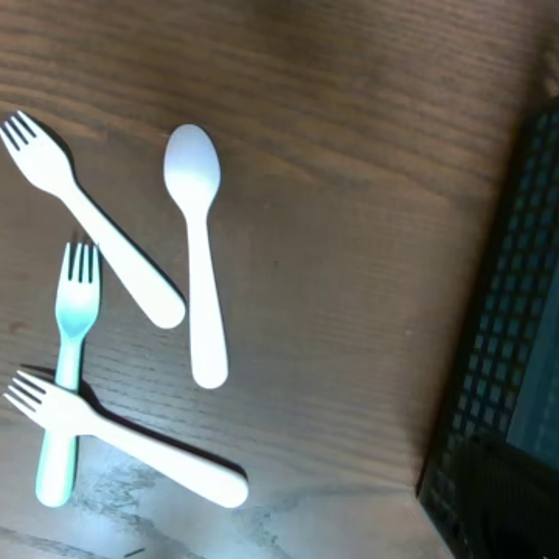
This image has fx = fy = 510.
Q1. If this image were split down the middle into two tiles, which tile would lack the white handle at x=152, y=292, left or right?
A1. Right

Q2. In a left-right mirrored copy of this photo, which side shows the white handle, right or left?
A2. Right

